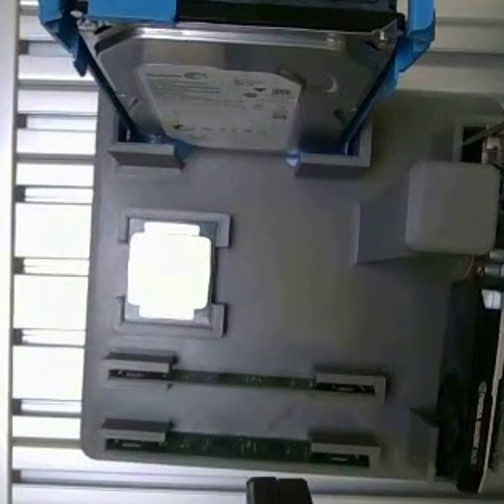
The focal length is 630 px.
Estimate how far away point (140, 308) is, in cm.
32.9
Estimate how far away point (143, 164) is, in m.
0.33
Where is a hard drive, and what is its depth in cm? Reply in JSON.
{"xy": [228, 61], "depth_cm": 20.7}
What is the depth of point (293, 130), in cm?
28.5
